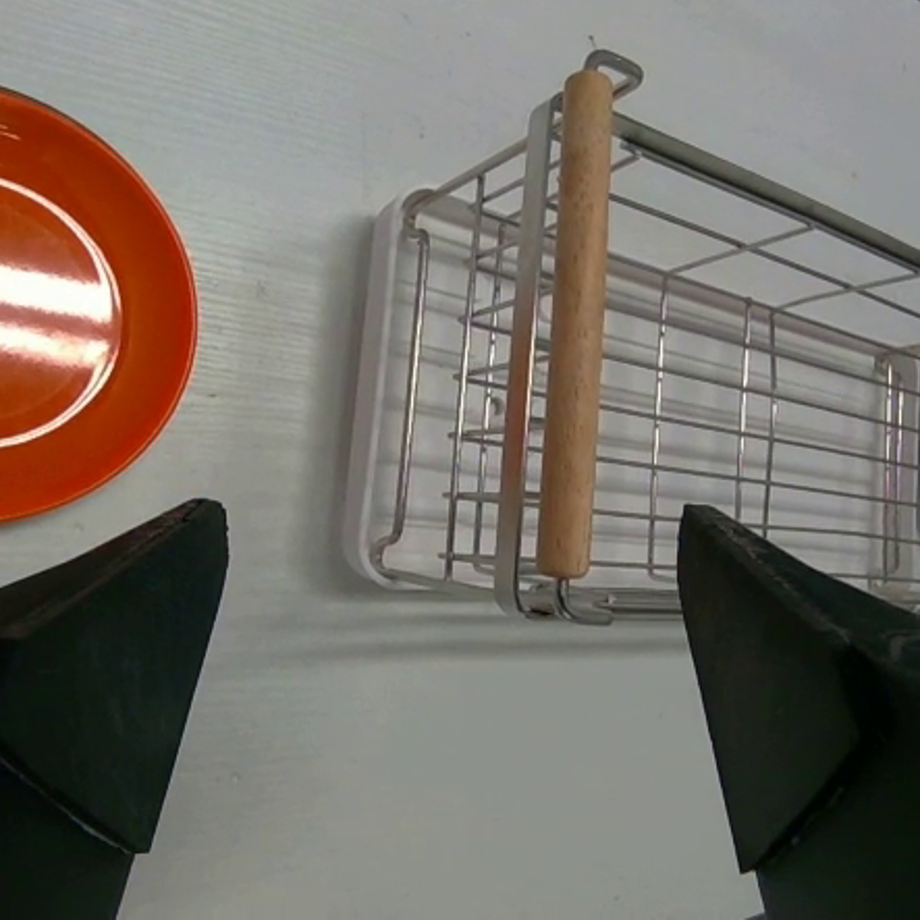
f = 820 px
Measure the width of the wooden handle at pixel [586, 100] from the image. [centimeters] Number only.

1.4

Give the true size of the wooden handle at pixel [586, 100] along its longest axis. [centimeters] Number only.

14.4

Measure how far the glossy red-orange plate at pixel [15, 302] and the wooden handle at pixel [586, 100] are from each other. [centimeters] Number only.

21.9

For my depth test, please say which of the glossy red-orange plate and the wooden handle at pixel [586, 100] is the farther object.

glossy red-orange plate

